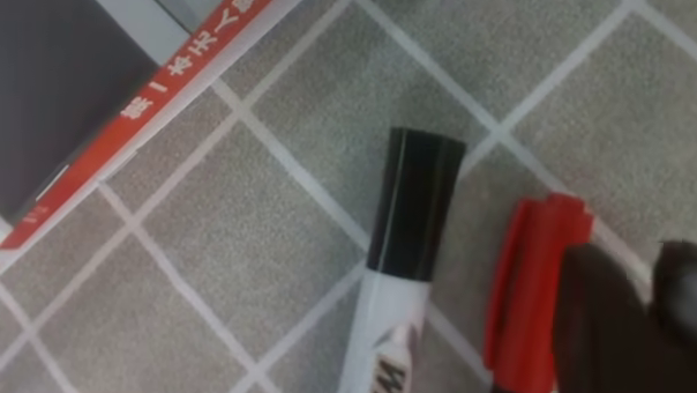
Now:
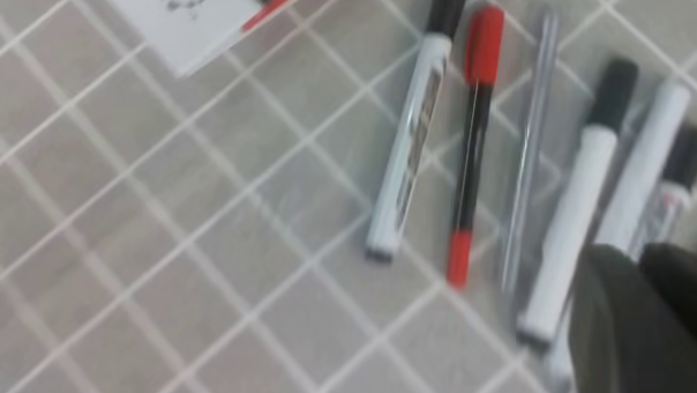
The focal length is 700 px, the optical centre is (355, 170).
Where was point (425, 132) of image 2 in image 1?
out of view
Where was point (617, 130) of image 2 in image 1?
out of view
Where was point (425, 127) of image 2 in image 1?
out of view
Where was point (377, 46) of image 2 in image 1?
[281, 259]
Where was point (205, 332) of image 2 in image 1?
out of view
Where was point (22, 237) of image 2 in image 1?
out of view
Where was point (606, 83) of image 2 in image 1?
out of view
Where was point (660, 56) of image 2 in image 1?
out of view
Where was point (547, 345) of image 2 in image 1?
out of view
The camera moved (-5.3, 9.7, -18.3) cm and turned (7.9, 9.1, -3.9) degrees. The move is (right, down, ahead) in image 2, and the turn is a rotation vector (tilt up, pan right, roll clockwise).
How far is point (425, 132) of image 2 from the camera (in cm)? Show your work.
Match in image 1: out of view, so can't triangulate
Estimated depth ≈ 31.6 cm
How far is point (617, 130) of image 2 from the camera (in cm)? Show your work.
Match in image 1: out of view, so can't triangulate
Estimated depth ≈ 31.0 cm
